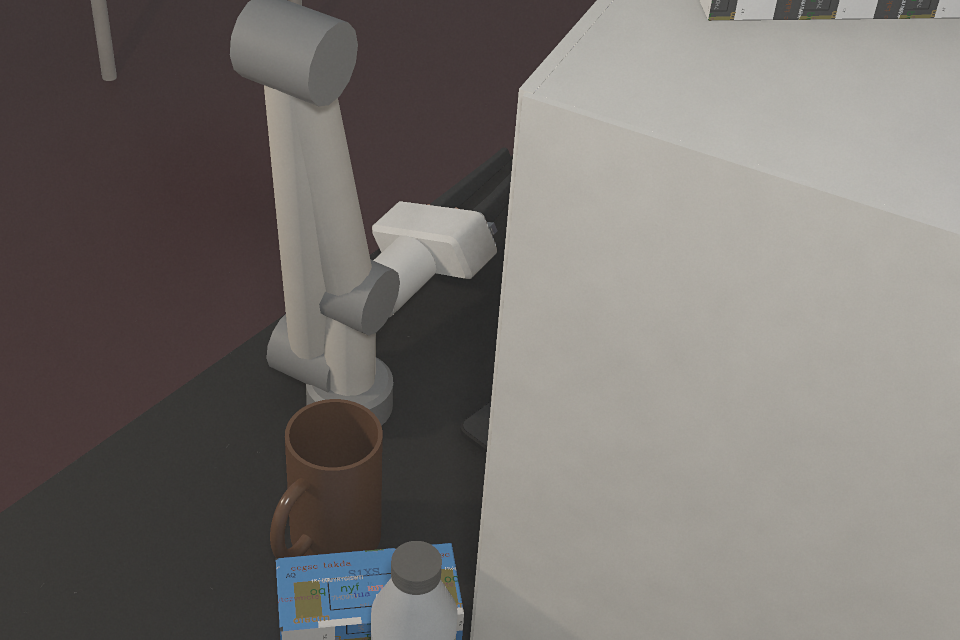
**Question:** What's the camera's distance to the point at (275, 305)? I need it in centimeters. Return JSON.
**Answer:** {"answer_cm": 226.2}

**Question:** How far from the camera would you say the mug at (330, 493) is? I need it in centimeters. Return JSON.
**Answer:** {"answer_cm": 96.4}

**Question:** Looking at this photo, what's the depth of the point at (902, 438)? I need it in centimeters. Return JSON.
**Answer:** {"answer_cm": 62.8}

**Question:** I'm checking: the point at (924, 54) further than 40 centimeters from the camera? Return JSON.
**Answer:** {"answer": true}

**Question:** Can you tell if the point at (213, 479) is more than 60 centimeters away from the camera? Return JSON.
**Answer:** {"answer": true}

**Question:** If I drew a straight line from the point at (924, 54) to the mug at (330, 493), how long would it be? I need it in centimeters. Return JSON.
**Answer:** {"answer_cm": 50.5}

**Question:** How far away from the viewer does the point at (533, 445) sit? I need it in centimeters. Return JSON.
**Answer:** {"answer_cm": 74.4}

